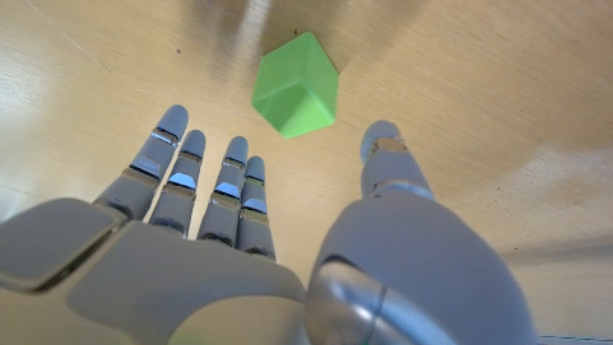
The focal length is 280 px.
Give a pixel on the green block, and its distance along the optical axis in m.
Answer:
(296, 89), 0.165 m

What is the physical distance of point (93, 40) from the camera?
0.196 m

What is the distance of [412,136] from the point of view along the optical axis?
0.257m

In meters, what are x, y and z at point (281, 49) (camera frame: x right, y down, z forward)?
(-0.018, -0.076, 0.188)

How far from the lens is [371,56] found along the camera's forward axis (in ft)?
0.635

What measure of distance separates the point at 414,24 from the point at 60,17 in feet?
0.791

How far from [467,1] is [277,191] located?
27.7cm

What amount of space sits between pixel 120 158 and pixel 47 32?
0.635 ft

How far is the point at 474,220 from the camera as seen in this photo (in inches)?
15.02

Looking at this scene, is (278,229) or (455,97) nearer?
(455,97)

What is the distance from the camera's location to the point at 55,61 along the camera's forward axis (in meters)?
0.216

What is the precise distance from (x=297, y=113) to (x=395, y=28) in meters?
0.073

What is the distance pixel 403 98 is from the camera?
22.2cm

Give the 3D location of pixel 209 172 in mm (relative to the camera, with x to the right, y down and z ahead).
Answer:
(-131, 0, 364)

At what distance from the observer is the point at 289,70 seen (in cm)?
16.9

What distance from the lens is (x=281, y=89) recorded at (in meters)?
0.167

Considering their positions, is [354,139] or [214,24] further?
[354,139]

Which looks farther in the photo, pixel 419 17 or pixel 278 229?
pixel 278 229
